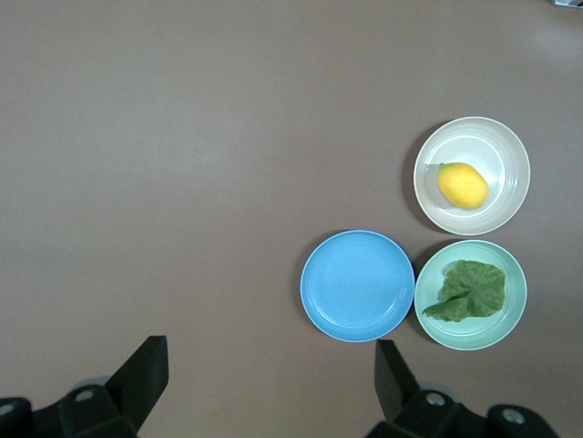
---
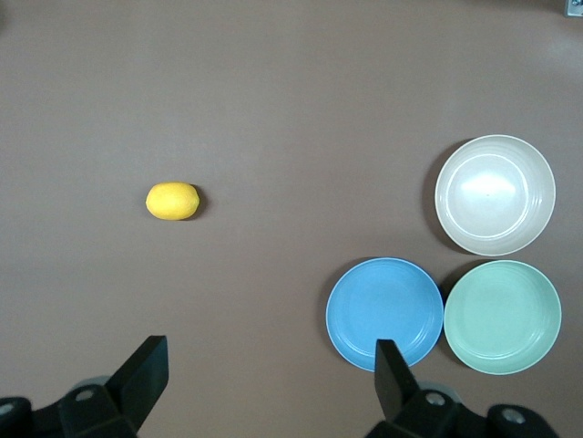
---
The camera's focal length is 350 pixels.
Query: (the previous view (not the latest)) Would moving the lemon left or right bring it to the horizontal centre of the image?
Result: left
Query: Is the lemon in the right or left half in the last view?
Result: left
